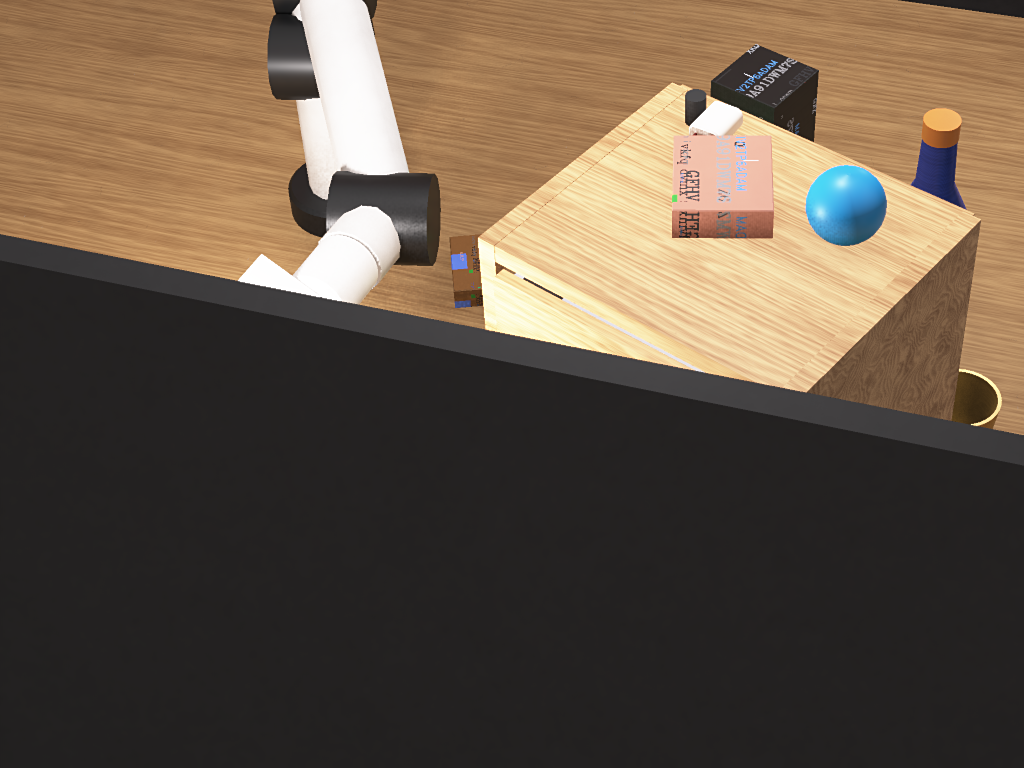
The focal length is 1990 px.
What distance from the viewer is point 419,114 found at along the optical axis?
2125 mm

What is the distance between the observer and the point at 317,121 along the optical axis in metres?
1.91

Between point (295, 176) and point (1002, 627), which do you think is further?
point (295, 176)

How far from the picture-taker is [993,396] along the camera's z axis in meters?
1.68

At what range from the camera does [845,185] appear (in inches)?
54.18

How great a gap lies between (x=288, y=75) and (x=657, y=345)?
2.085 feet

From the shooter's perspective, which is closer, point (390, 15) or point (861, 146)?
point (861, 146)

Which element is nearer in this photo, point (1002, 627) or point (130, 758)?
point (1002, 627)

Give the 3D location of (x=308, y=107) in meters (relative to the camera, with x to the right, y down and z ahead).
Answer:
(-0.195, -0.264, 1.899)

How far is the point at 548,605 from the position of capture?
3.784 feet

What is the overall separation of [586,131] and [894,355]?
748mm

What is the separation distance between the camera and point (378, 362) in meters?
1.05

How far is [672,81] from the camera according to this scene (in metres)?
2.14

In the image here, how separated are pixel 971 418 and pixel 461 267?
0.51 metres

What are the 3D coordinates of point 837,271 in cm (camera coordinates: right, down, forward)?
(22.9, -7.9, 139.6)

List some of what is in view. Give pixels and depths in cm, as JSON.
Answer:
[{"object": "ball", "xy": [846, 205], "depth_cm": 137.4}, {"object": "plug", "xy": [717, 121], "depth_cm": 149.5}]

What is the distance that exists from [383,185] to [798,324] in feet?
1.64

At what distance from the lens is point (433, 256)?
1.76 m
